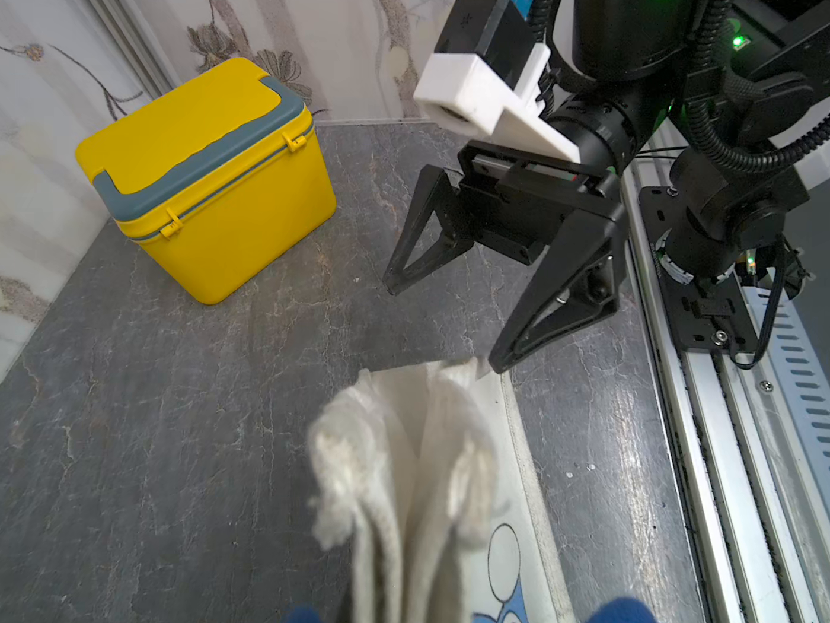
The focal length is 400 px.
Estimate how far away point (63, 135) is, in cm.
49.8
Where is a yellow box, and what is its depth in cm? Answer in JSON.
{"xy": [207, 172], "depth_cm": 35.7}
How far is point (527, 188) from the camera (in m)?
0.200
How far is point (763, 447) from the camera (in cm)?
31.7
